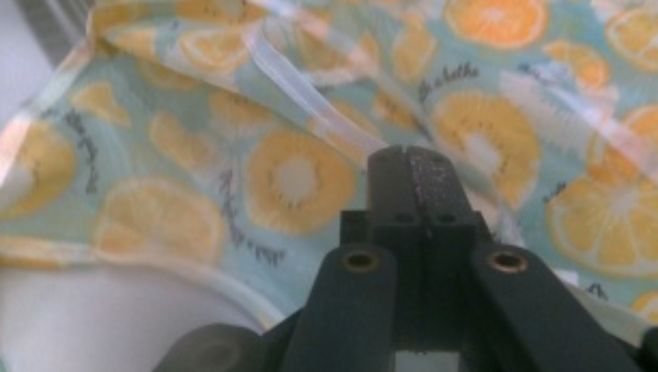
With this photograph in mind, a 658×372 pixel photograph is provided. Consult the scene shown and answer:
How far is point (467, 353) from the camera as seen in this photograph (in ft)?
0.248

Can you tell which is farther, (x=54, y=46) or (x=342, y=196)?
(x=54, y=46)

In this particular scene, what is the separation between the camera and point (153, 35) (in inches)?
8.16

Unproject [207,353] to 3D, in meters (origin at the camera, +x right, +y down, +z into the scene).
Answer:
(-0.014, 0.020, 0.058)

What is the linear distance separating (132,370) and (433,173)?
0.123 metres

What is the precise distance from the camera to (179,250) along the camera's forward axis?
17.7cm

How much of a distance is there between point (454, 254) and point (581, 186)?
118mm

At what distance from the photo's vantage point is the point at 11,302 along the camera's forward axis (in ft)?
0.571

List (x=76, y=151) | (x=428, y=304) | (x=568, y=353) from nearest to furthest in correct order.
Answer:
(x=568, y=353), (x=428, y=304), (x=76, y=151)

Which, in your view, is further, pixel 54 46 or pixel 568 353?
pixel 54 46

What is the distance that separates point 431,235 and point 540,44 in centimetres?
17.5

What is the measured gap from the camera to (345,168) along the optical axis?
0.589 ft

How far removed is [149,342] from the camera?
0.164 meters

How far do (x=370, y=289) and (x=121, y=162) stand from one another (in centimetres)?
15.7

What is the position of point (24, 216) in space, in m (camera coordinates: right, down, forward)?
(-0.112, 0.011, 0.181)

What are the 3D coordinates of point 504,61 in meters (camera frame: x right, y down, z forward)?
(0.082, -0.058, 0.209)

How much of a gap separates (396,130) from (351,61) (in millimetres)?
42

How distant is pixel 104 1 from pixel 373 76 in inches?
4.83

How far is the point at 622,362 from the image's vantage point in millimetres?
49

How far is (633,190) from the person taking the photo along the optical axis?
0.543 feet

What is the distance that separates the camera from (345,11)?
0.756 feet

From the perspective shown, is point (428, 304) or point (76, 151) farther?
point (76, 151)

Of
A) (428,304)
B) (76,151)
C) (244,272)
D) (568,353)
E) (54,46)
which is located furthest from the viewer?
(54,46)
